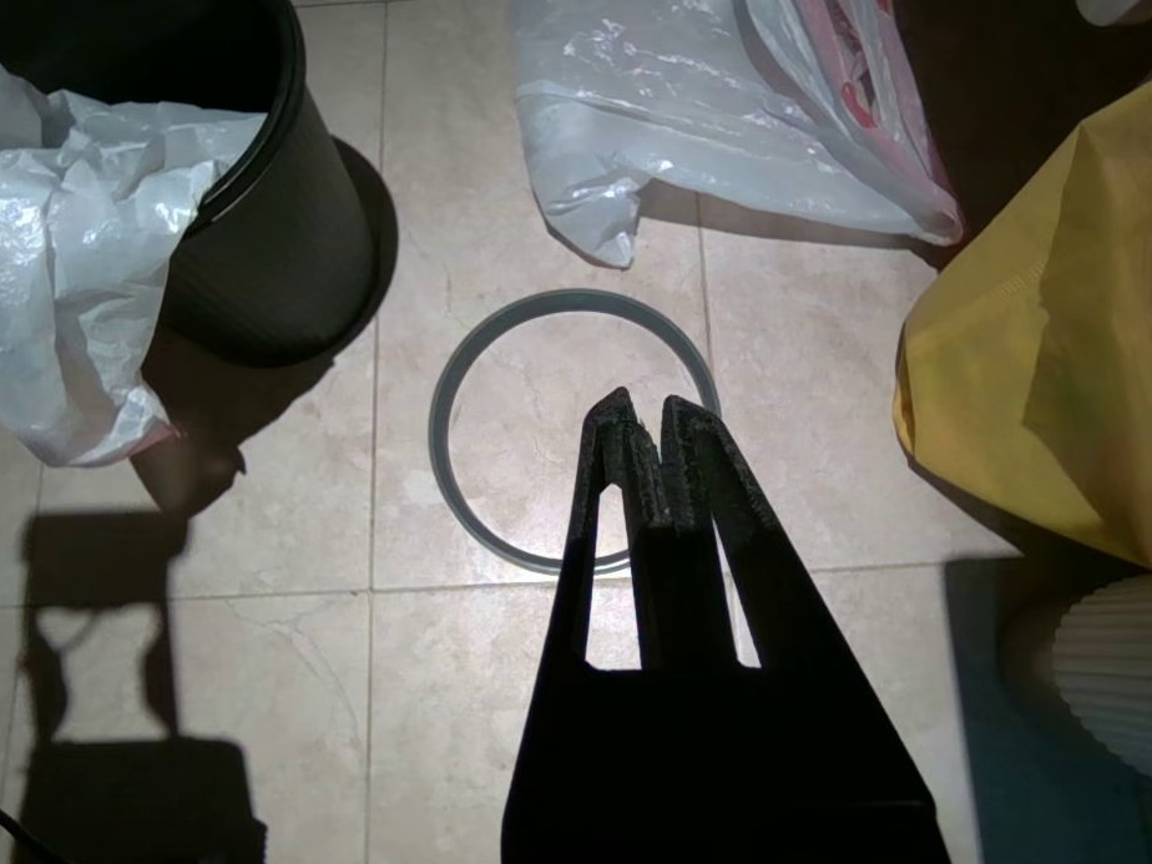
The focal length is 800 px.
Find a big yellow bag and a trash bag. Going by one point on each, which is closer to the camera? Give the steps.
Big yellow bag: at (1071, 409), depth ≈ 52.8 cm
Trash bag: at (744, 101), depth ≈ 69.3 cm
Compare the depths: 52.8 < 69.3
Closer to the camera: big yellow bag
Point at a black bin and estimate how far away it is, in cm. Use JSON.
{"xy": [273, 263], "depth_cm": 56.1}
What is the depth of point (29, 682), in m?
0.657
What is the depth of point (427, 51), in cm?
77.3
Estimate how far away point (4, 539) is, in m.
0.686
